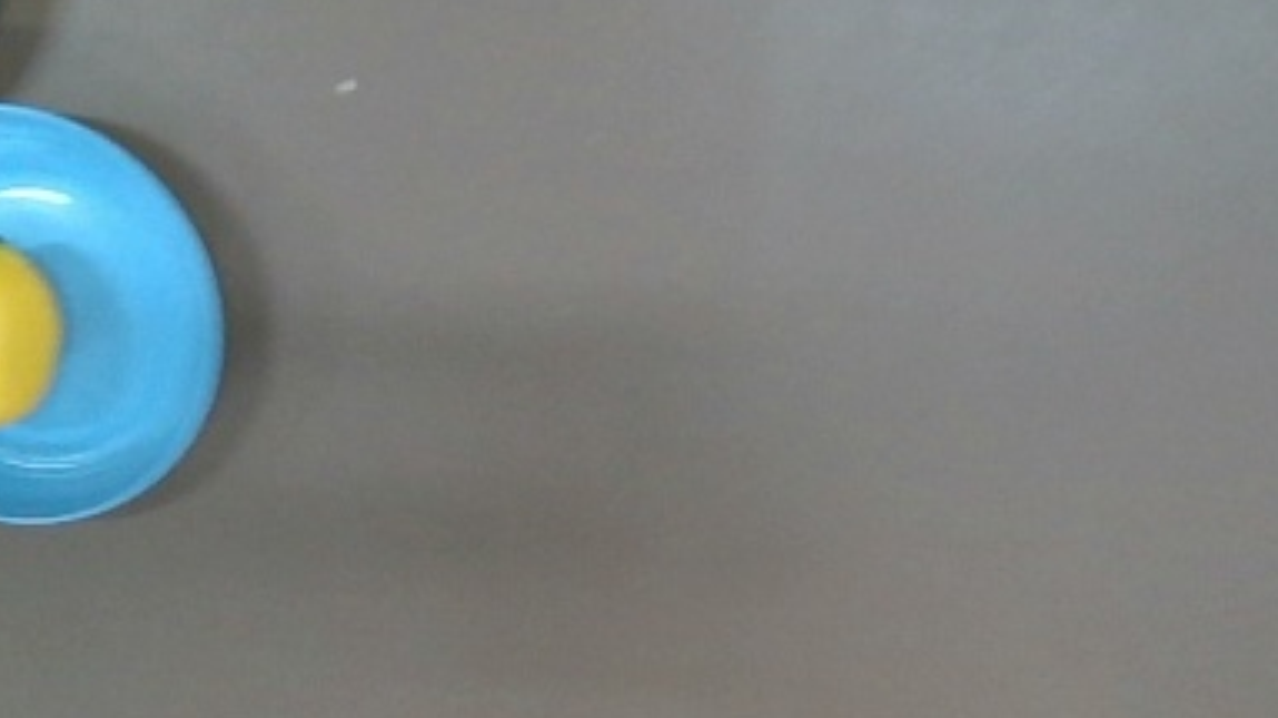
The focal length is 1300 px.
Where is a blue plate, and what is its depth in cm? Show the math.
Position in the image: (15, 175)
Endpoints: (10, 105), (10, 519)
Size in the image = 519 - 105 = 414 px
True size ~ 19.6 cm
Distance from the camera = focal length * true size / size in the image = 1300 * 19.6 / 414 = 61.5 cm
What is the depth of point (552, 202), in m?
0.605
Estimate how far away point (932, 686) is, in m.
0.655
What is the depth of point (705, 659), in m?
0.653
